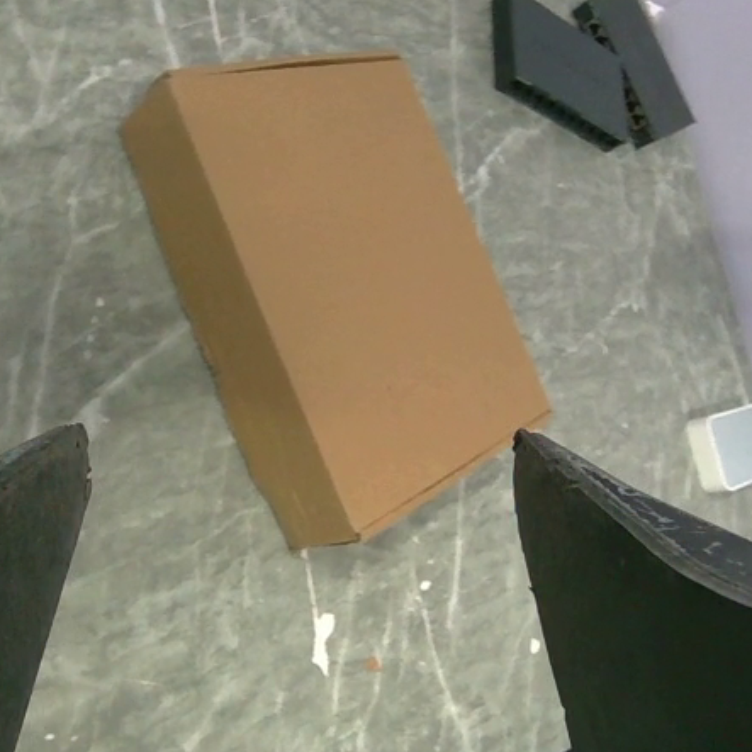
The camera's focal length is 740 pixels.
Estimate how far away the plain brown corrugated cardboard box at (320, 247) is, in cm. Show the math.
Real size ≈ 25.9 cm
Edges: (244, 65), (426, 500)
Size in pixels = √((426 - 244)² + (500 - 65)²) = 472 px
Depth = focal length × real size / size in pixels = 740 × 25.9 / 472 = 40.6 cm
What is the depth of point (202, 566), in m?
0.387
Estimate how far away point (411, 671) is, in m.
0.444
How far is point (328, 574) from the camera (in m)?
0.428
